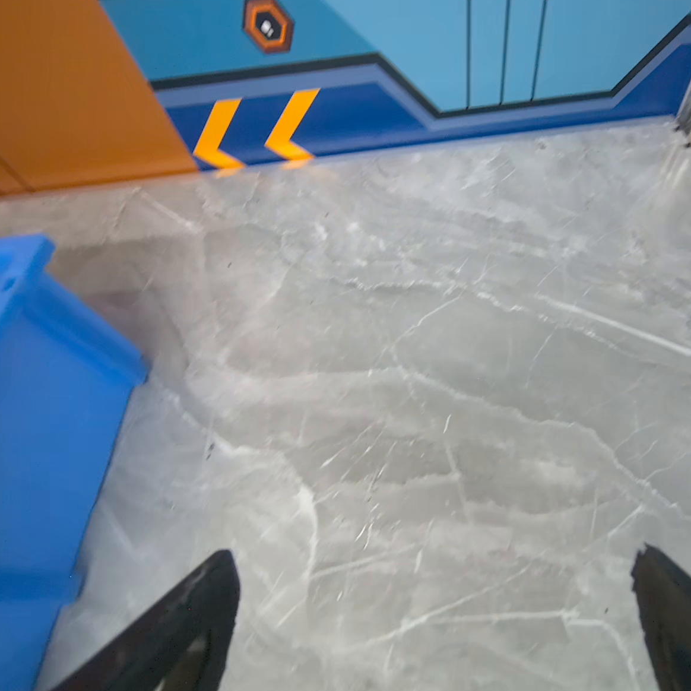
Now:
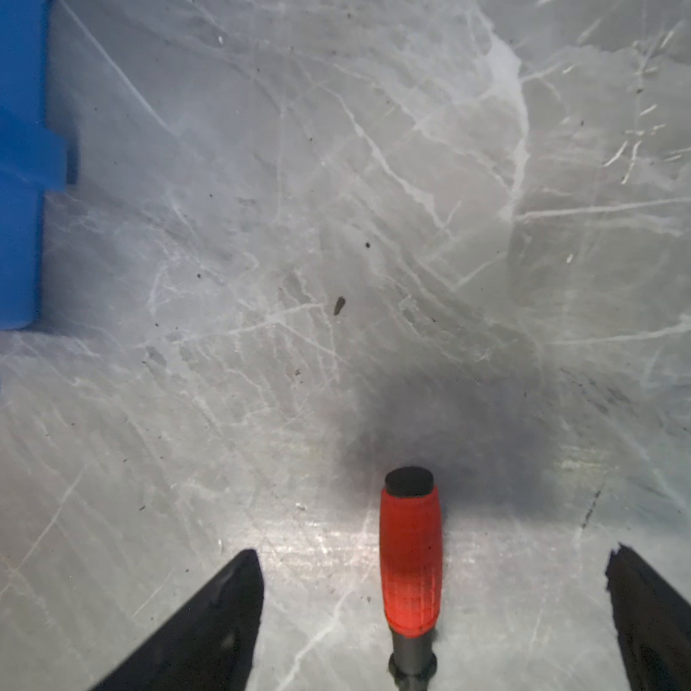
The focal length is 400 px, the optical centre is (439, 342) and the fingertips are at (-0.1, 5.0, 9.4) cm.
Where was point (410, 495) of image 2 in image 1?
out of view
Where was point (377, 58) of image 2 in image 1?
[246, 503]
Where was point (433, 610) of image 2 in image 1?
out of view
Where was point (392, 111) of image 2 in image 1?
[251, 529]
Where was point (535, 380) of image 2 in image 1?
[322, 682]
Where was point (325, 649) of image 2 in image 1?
out of view
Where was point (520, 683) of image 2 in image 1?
out of view
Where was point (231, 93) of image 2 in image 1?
[172, 533]
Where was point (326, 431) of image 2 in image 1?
out of view
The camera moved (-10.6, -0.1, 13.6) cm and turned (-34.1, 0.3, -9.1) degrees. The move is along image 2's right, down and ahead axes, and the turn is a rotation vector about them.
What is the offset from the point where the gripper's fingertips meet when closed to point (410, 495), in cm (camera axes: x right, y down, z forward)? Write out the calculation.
Same point in image 1: out of view, so can't triangulate
Depth ≈ 11.1 cm
Right of the camera ≈ -0.8 cm
Down from the camera ≈ 4.0 cm
From the fingertips = (right, down, depth) − fingertips = (-0.8, 4.0, 11.1) − (-0.1, 5.0, 9.4) = (-0.7, -1.0, 1.7) cm
Is that point where the fingertips would close? no
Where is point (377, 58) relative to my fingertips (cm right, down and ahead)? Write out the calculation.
Same point in image 1: (246, 503)
Lens distortion: small, but non-square pixels can throw off triangulation
Depth ≈ 11.9 cm
Right of the camera ≈ -1.8 cm
Down from the camera ≈ -7.9 cm
From the fingertips = (right, down, depth) − fingertips = (-1.8, -7.9, 11.9) − (-0.1, 5.0, 9.4) = (-1.7, -12.9, 2.5) cm
Is that point where the fingertips would close? no
